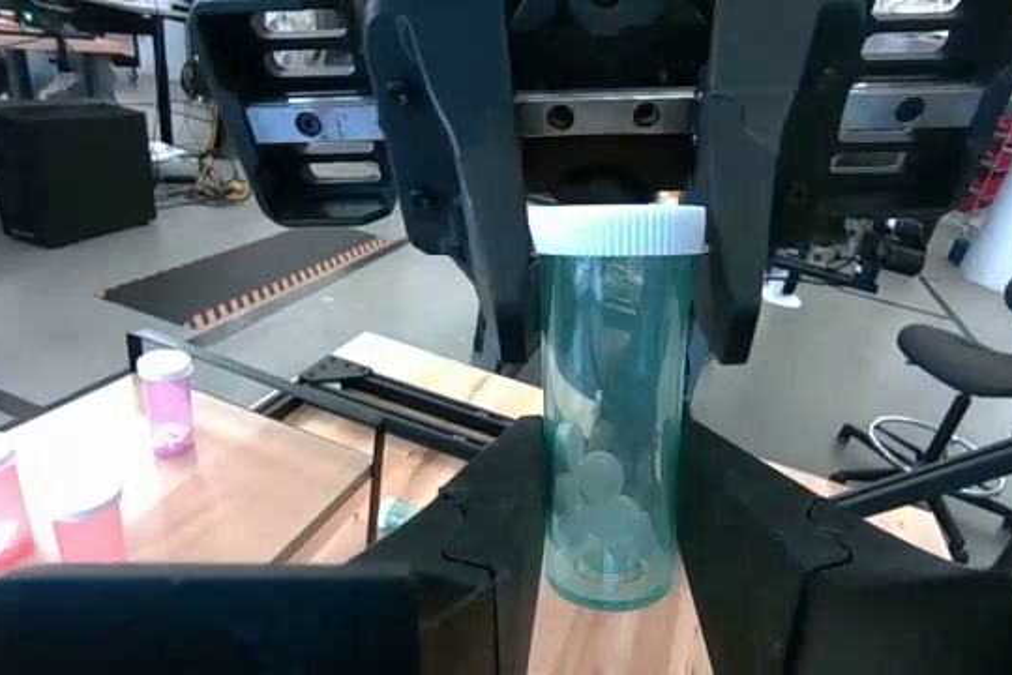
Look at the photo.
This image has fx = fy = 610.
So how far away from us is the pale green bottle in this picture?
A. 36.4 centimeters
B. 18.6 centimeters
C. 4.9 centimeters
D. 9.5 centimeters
D. 9.5 centimeters
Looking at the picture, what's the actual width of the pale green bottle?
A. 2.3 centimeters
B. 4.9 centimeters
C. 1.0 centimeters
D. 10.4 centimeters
A. 2.3 centimeters
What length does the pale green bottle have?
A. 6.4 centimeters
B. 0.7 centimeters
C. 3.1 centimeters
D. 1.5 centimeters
A. 6.4 centimeters
